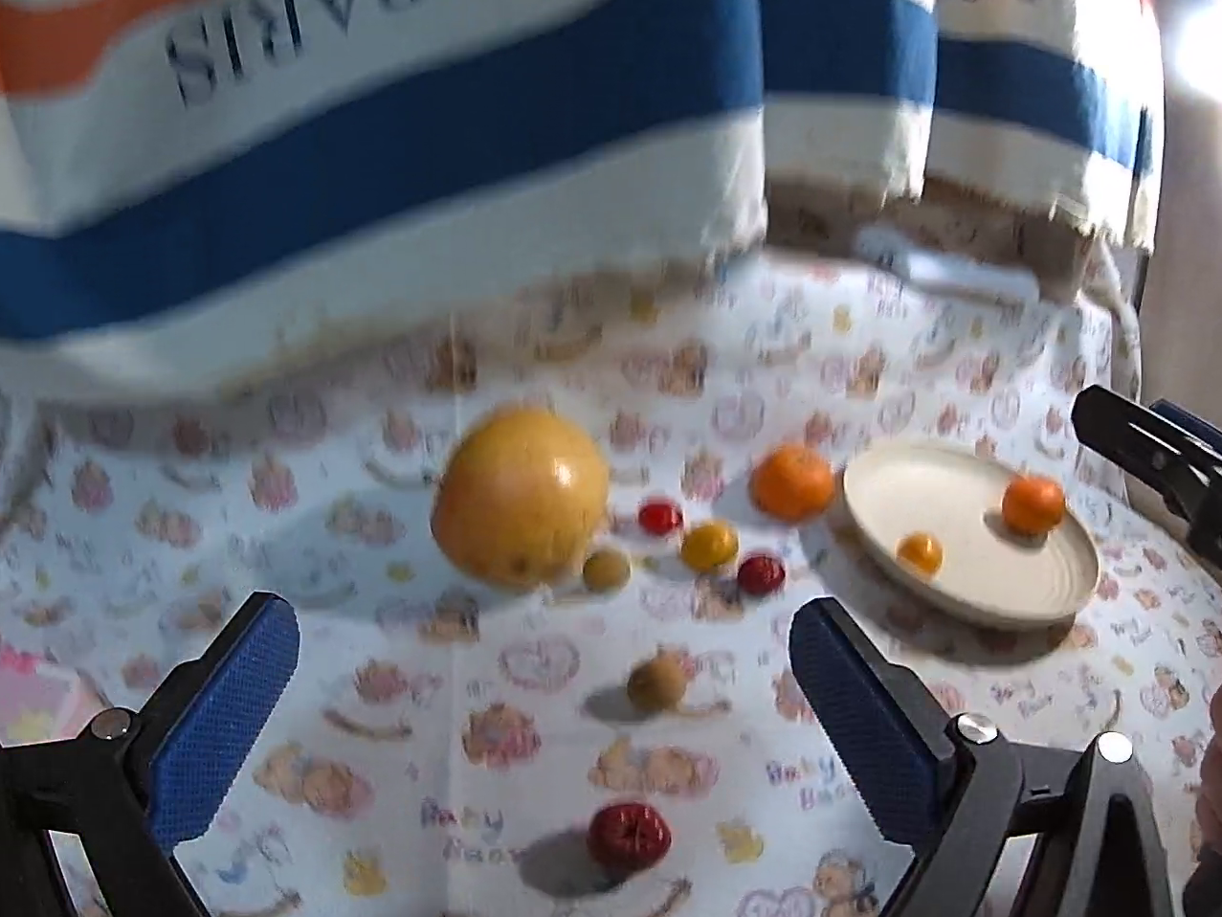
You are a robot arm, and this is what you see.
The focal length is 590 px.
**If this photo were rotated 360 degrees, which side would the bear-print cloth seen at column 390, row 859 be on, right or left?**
left

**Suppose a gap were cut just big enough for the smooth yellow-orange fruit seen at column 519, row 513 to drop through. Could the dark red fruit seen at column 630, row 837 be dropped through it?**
yes

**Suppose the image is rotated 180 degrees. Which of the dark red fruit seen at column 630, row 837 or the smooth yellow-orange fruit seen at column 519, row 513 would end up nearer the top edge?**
the dark red fruit

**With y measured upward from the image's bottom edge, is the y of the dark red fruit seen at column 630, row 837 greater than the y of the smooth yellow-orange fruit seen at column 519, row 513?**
no

